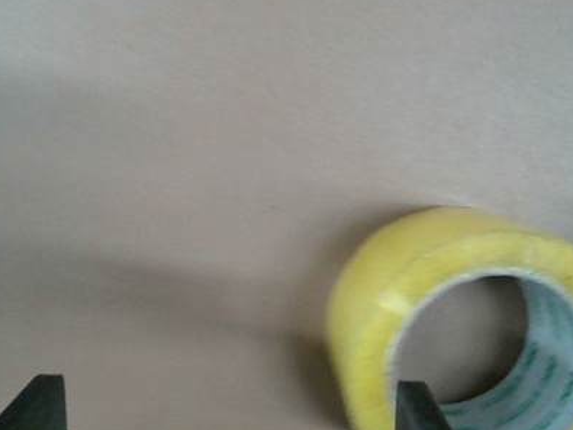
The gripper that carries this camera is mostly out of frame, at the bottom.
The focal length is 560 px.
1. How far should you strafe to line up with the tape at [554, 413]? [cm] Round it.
Right by 12 centimeters
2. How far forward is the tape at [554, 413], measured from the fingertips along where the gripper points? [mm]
50 millimeters
